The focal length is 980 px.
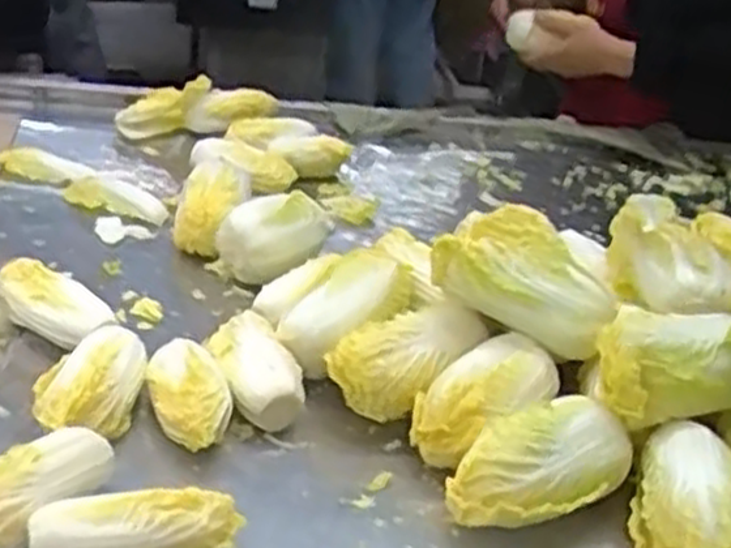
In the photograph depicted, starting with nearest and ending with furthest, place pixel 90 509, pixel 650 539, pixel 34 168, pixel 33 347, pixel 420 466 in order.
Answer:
pixel 90 509
pixel 650 539
pixel 420 466
pixel 33 347
pixel 34 168

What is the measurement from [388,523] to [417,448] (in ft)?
0.218

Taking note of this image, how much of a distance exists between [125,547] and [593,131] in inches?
37.00

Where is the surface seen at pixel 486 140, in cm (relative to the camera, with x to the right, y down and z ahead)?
(16.4, -18.1, 132.9)

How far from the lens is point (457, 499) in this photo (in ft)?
2.122

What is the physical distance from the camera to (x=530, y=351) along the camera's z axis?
765 millimetres

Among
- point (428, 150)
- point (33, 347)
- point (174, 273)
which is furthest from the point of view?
point (428, 150)

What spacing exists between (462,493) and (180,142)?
69.3 cm

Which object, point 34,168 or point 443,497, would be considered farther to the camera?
point 34,168

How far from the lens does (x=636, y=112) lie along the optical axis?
1.315 metres

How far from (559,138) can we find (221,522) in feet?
2.846

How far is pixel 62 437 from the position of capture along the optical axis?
0.633 m

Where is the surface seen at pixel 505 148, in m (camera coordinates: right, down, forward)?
(0.192, -0.172, 1.340)

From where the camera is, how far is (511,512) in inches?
24.84

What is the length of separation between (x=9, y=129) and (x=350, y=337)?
67.5 cm

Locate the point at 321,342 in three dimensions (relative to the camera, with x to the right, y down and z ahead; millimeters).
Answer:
(-34, 53, 760)

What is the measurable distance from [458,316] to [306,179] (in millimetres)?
402

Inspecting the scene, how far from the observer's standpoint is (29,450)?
610 millimetres

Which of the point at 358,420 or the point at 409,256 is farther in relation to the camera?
the point at 409,256

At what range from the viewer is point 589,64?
50.98 inches

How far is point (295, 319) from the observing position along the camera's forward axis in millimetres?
816

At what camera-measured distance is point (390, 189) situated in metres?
1.189

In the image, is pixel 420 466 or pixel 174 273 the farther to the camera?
pixel 174 273
